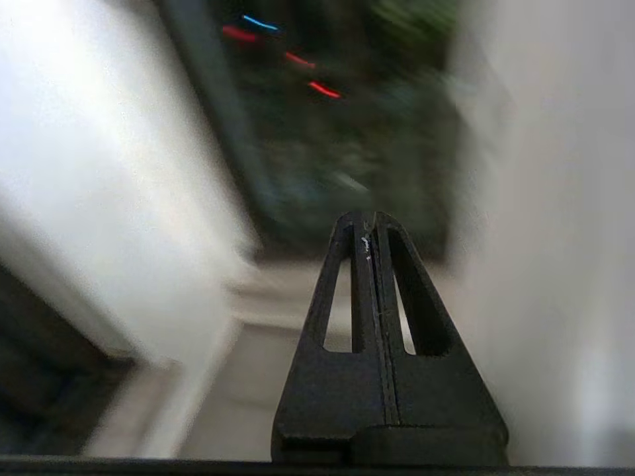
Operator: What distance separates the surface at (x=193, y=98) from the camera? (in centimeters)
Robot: roughly 102.9 cm
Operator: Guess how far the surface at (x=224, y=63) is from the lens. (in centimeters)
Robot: roughly 97.3 cm
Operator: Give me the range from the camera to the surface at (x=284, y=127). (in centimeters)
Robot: roughly 102.5 cm
